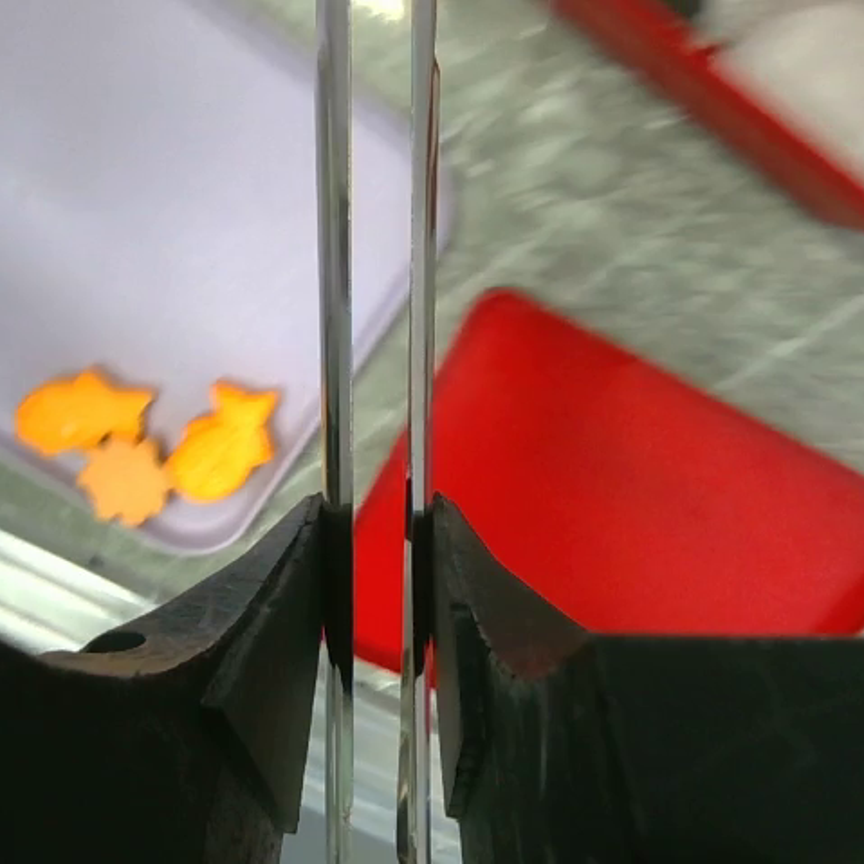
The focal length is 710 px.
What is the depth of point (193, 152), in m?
0.279
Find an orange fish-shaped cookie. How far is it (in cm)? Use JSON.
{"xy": [228, 444], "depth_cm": 31.3}
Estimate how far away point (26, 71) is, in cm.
27.1
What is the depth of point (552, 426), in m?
0.320
